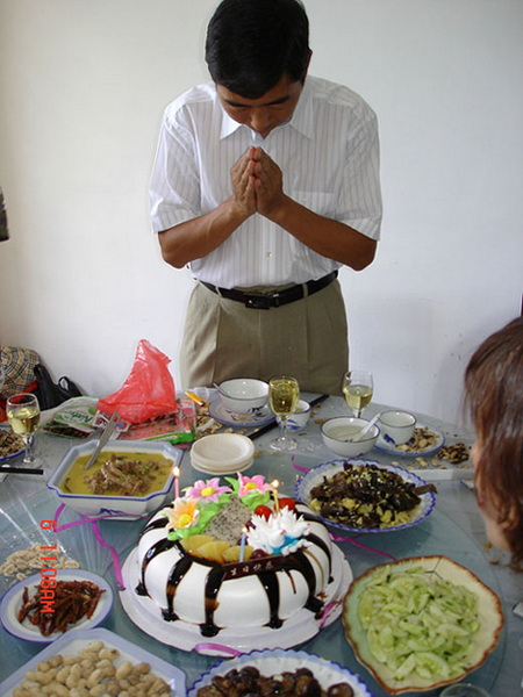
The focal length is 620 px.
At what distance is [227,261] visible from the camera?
7.06 feet

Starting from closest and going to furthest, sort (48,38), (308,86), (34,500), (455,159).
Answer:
1. (34,500)
2. (308,86)
3. (455,159)
4. (48,38)

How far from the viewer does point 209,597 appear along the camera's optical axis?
43.1 inches

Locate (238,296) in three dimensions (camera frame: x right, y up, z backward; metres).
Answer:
(-0.08, 0.18, -2.20)

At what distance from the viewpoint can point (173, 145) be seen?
2.07 meters

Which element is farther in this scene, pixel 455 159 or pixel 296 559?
pixel 455 159

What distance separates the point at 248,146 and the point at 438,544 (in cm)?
141

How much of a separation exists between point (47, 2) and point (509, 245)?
2.82 meters

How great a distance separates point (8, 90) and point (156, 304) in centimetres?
158

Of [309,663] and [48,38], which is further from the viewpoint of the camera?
[48,38]

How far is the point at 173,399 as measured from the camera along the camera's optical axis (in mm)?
1938

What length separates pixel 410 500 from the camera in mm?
1407

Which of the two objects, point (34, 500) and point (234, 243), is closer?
point (34, 500)

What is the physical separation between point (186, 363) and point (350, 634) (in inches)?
58.0

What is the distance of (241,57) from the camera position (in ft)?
5.40

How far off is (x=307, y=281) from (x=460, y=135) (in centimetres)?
109

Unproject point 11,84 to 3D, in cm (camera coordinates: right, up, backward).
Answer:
(-151, 159, -374)

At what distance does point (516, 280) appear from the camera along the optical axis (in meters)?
2.73

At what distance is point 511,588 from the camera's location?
1.22 meters

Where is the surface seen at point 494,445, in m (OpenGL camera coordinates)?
(0.34, -0.14, -0.92)

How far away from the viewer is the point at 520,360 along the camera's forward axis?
895 mm

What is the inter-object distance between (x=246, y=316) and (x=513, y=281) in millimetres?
1295

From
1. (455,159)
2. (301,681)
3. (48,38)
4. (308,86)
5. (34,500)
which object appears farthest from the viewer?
(48,38)
